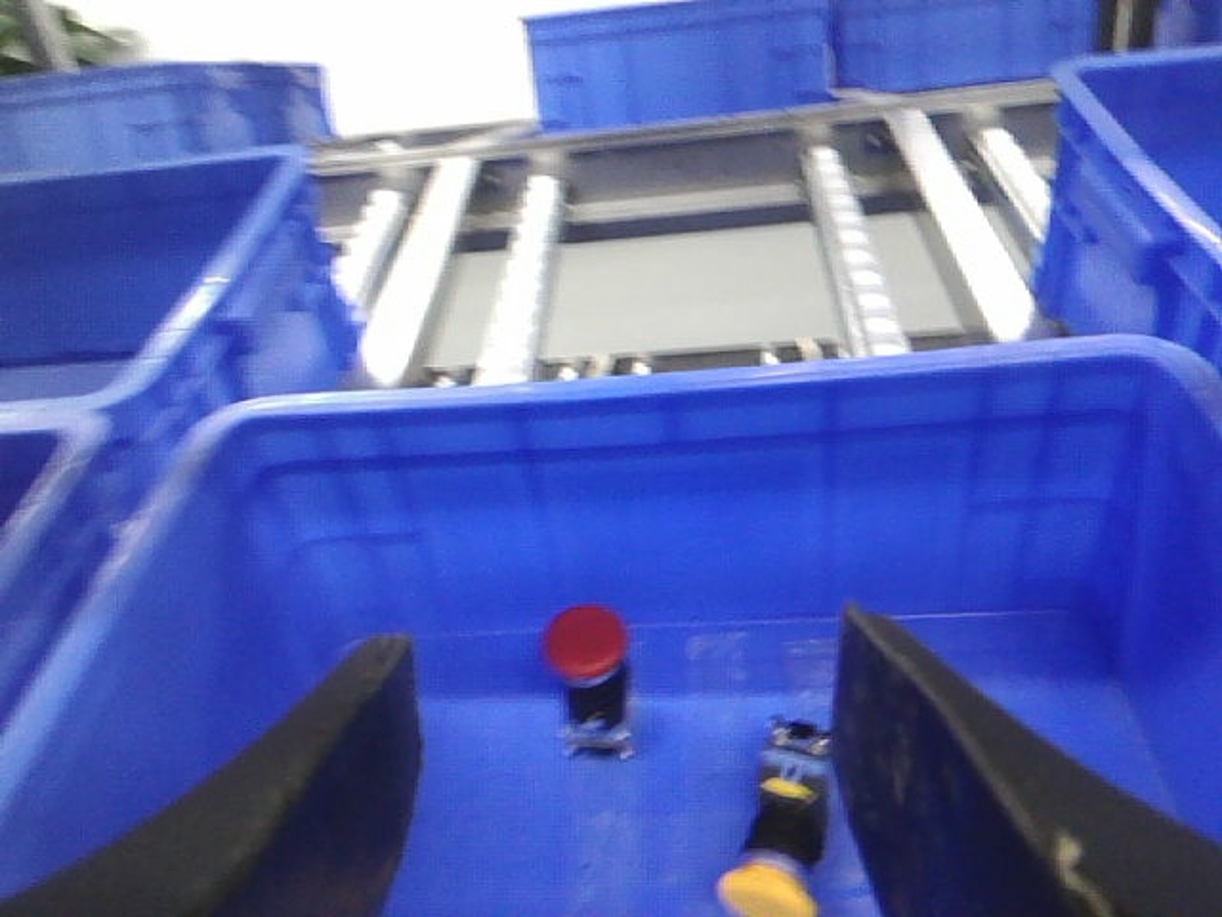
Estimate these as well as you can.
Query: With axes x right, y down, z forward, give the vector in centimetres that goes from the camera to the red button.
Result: (-0.8, 8.8, 41.7)
